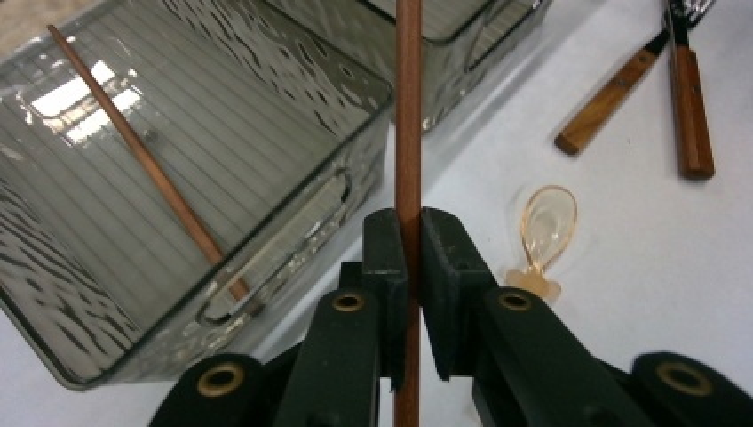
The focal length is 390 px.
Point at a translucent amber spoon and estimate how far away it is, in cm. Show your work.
Position in the image: (549, 212)
Edge pixels: (520, 236), (563, 247)
Size in the image = √((563 - 520)² + (247 - 236)²) = 44 px
True size ≈ 2.5 cm
Distance from the camera = focal length · true size / size in the image = 390 · 2.5 / 44 = 22.2 cm
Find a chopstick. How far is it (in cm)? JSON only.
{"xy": [192, 223], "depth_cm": 21.3}
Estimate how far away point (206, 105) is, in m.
0.247
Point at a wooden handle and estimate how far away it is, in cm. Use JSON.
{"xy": [691, 127], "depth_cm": 23.4}
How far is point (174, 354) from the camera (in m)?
0.143
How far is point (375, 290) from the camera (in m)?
0.072
